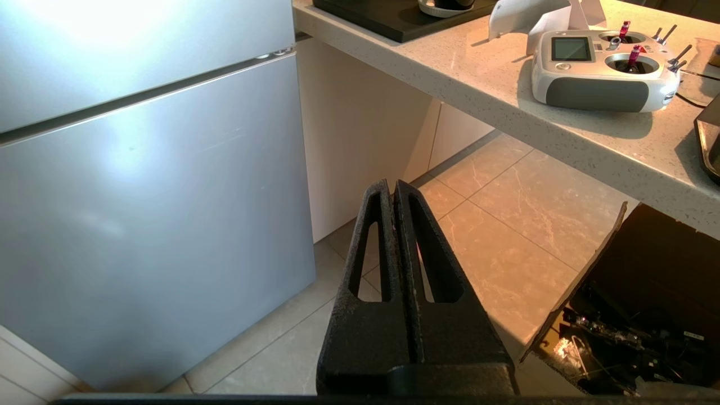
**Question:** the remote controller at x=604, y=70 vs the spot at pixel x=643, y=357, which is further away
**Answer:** spot at pixel x=643, y=357

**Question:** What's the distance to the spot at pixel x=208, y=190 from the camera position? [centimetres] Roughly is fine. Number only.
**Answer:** 72

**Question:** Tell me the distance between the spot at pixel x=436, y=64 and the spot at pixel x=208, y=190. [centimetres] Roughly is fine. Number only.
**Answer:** 49

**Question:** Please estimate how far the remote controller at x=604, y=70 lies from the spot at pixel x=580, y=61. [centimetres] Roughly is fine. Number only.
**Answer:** 3

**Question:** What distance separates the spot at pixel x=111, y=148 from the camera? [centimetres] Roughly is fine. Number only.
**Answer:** 56

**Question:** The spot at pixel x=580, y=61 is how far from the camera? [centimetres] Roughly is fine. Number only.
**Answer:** 44

